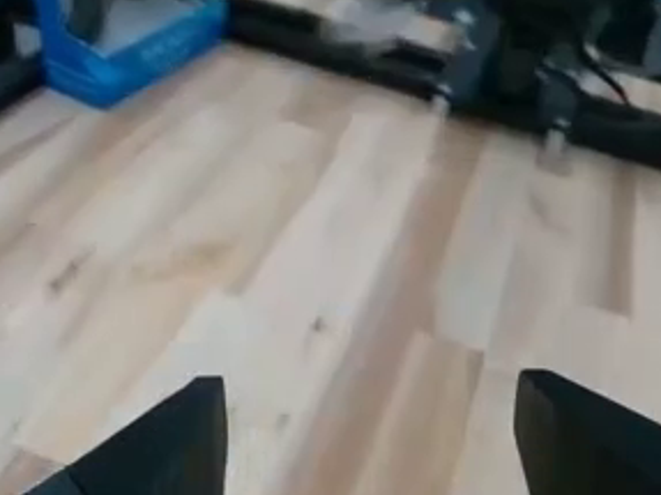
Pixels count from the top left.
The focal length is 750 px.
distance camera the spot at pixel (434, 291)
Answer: about 499 mm
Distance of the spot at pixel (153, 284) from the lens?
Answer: about 461 mm
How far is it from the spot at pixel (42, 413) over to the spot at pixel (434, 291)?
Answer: about 256 mm
